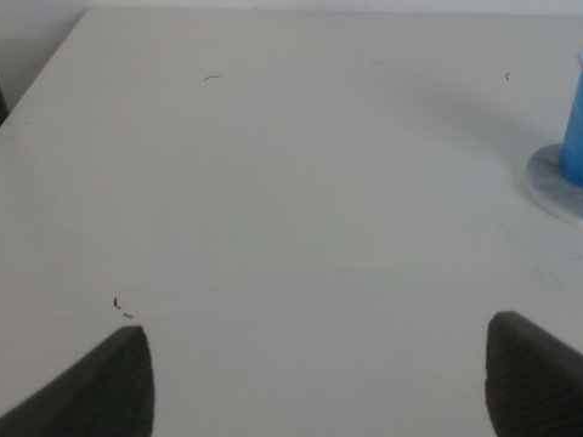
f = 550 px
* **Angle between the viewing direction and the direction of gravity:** 49 deg
